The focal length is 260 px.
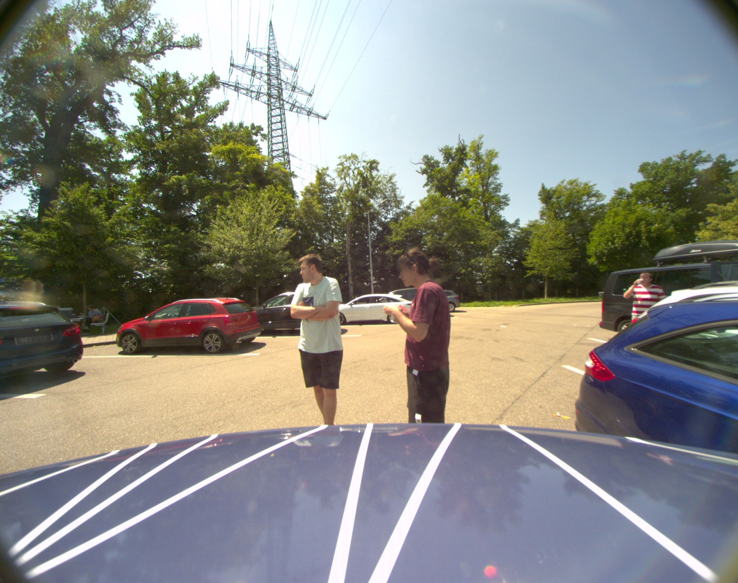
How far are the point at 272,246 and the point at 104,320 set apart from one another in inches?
332

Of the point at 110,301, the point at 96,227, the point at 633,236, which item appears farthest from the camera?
the point at 633,236

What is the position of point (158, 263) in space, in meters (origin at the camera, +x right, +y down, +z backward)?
(-17.89, -2.58, -21.90)

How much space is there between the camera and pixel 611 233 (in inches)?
987

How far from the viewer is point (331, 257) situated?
2465 cm

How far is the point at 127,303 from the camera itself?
18.6 m

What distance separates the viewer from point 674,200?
45.7 meters

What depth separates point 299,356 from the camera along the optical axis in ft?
8.06

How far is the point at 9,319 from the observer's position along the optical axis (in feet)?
15.3

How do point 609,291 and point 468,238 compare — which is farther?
point 468,238

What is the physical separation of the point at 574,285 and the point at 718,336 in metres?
43.7

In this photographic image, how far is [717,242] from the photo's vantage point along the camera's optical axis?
14.3 metres

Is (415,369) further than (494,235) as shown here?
No

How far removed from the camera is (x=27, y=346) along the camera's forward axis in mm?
4696

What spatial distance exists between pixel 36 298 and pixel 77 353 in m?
21.0

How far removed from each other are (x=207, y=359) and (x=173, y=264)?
1906 centimetres

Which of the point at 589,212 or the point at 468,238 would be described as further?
the point at 589,212

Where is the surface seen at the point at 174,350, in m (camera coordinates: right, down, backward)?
(-5.19, 1.50, -6.88)

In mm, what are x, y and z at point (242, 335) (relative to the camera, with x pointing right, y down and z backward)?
(-3562, 1132, -7214)

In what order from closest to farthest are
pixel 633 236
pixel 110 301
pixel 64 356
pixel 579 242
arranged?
1. pixel 64 356
2. pixel 110 301
3. pixel 633 236
4. pixel 579 242

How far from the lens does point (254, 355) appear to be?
7202 millimetres

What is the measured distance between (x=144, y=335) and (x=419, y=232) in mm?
28764

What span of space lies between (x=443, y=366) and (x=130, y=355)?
8814 millimetres
